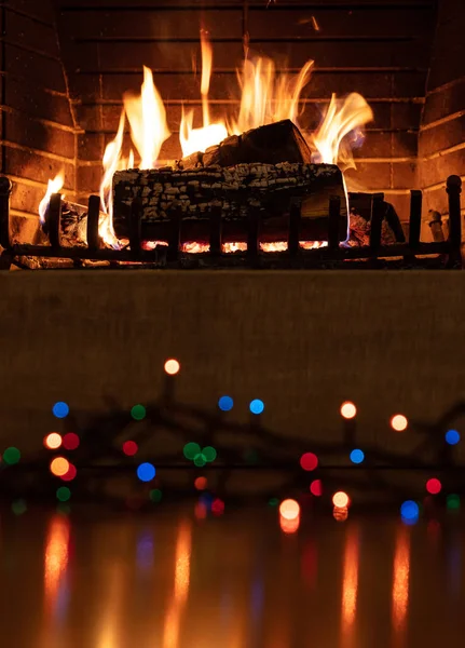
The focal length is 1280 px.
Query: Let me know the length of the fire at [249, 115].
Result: 0.65 meters
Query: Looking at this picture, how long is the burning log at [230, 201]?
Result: 0.38 meters
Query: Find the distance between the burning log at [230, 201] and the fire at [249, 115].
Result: 0.50 meters
